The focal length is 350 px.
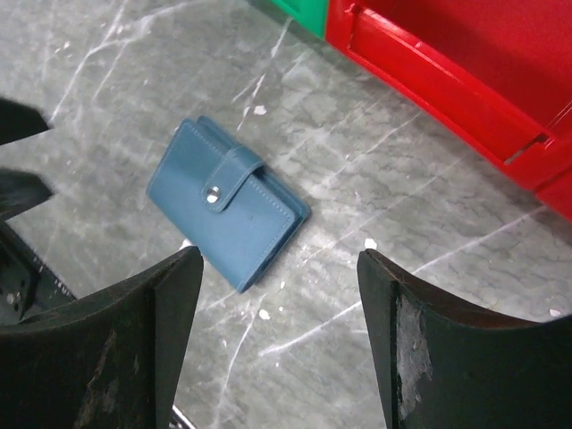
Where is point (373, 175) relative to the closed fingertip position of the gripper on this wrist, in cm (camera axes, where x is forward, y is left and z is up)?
(5.6, -5.0, 3.8)

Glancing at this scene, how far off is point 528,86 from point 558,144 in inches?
2.01

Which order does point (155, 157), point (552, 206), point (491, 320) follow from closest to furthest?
point (491, 320)
point (552, 206)
point (155, 157)

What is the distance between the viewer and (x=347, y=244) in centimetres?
21.8

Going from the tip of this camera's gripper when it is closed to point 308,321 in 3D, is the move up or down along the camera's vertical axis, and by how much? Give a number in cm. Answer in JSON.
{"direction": "down", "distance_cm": 5.7}

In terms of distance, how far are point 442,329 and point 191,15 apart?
10.21 inches

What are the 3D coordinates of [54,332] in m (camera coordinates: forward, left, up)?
(0.062, 0.043, -0.022)

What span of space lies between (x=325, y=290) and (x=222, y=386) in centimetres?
12.7

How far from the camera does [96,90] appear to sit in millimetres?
296

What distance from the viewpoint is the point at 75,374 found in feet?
0.21

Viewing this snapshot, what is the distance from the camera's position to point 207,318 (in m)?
0.28

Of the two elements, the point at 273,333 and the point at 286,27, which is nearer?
the point at 286,27

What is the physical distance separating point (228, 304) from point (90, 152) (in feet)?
0.60

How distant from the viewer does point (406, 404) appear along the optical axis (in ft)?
0.30

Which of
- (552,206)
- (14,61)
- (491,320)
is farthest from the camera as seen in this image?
(14,61)

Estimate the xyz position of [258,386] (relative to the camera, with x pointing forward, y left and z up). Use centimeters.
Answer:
(26.3, 2.6, -13.1)

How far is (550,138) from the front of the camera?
0.13 meters

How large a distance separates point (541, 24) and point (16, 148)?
1.462ft

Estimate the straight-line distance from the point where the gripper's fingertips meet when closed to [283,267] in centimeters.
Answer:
9.3

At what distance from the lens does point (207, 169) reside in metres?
0.23

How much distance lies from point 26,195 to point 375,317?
0.16 m

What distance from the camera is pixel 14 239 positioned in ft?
1.24

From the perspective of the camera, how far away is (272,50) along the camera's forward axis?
0.22 metres

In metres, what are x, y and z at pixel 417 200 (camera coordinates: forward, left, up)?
(0.197, -0.070, 0.006)

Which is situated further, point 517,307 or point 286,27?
point 286,27

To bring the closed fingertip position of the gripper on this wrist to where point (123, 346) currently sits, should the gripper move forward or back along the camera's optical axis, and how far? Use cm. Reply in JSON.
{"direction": "back", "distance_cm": 6.6}
